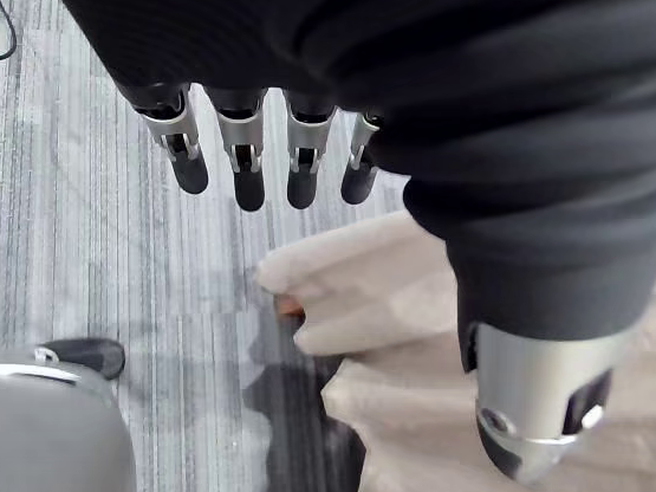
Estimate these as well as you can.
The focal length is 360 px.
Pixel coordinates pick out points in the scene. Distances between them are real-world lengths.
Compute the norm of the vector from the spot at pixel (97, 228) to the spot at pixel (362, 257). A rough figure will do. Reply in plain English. Roughly 17 in.
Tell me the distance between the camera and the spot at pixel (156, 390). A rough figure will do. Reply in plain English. The spot at pixel (156, 390) sits about 21 in away.
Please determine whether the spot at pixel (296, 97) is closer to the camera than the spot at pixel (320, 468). yes
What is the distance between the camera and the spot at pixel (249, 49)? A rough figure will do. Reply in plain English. I'd estimate 3 in.
